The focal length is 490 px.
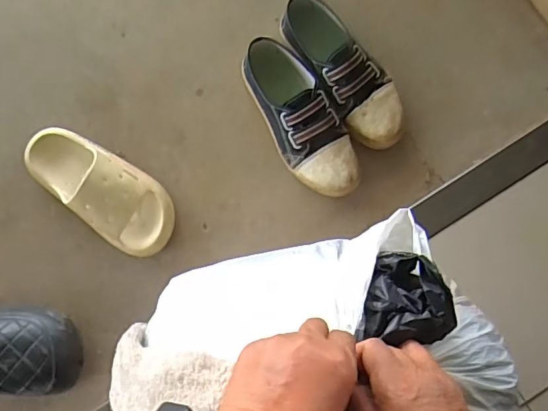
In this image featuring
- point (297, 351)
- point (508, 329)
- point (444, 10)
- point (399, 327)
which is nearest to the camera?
point (297, 351)

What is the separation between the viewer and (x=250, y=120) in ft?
2.380

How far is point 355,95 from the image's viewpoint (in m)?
0.669

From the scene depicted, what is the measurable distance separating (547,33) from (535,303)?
15.24 inches

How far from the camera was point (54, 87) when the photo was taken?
731 millimetres

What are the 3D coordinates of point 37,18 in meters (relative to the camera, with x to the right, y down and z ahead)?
(-0.351, -0.278, 0.738)

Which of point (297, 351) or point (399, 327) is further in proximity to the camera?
point (399, 327)

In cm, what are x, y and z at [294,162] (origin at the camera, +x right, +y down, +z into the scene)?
(2.8, -5.9, 68.1)

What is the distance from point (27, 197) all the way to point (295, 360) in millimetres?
569

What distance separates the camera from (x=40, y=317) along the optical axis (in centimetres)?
65.5

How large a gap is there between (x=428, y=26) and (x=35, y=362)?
706 millimetres

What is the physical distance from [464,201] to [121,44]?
542 millimetres

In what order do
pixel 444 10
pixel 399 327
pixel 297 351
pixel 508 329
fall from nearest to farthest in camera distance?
pixel 297 351 < pixel 399 327 < pixel 508 329 < pixel 444 10

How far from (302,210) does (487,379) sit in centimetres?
35.1

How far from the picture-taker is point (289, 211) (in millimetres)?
705

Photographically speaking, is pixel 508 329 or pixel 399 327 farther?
pixel 508 329

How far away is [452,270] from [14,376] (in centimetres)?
58.0

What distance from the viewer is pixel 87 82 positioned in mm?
735

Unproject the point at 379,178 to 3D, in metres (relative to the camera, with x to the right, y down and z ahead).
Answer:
(0.152, -0.039, 0.713)

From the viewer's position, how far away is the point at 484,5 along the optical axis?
712 millimetres

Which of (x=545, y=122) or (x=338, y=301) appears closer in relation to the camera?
(x=338, y=301)

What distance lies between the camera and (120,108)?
734mm

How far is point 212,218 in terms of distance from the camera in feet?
2.327
